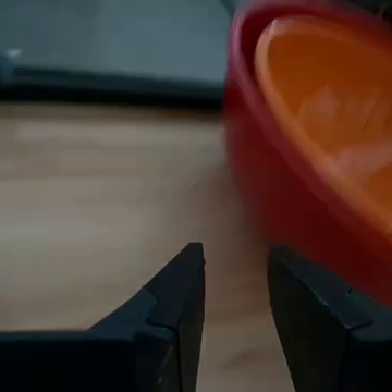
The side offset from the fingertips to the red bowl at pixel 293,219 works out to 3.4 centimeters right.
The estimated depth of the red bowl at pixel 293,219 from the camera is 18.4 centimeters.
